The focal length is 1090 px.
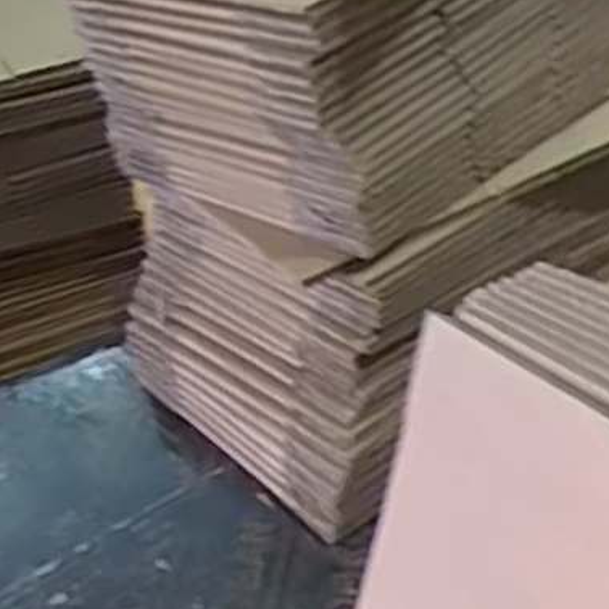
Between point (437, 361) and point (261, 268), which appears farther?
point (261, 268)

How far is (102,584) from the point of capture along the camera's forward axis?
0.943 metres

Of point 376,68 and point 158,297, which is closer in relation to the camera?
point 376,68

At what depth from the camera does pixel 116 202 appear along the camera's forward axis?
149.4 cm

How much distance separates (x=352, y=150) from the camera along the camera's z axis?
83.2cm

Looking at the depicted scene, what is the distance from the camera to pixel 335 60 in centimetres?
80.0

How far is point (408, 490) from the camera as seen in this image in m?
0.702

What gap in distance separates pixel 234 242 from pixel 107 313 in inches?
24.71

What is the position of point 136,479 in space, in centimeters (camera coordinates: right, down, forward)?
(-15.7, 16.3, 104.9)

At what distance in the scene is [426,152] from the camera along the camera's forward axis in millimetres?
886

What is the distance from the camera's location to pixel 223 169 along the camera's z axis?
0.967 meters

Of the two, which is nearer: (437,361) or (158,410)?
(437,361)

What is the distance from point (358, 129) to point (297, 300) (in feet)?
0.585

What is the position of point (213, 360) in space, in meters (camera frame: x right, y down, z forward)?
(-0.088, 0.054, 1.078)

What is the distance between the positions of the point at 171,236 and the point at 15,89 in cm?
39.7

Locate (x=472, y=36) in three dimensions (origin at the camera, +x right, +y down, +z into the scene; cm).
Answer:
(14.2, -22.7, 90.7)

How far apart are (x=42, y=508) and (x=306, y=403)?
26.9cm

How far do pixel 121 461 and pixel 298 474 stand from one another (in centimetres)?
20.8

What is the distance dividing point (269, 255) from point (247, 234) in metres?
0.037

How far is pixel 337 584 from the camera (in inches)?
35.40

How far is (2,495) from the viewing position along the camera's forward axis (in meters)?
1.054

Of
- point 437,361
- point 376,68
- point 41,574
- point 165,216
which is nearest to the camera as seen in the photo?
point 437,361

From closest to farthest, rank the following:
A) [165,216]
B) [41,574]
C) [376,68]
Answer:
[376,68], [41,574], [165,216]
